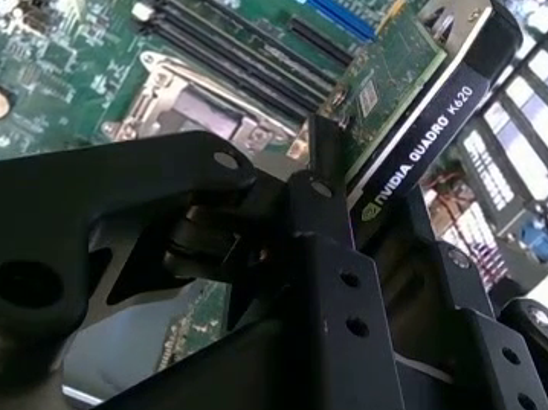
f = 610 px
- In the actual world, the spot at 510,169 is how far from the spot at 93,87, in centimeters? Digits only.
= 25.2
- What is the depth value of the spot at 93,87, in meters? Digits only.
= 0.381
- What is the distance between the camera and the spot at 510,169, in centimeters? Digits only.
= 31.5
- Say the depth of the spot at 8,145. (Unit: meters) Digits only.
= 0.405
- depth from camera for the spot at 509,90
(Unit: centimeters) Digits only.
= 35.8
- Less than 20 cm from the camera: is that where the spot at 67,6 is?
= No.
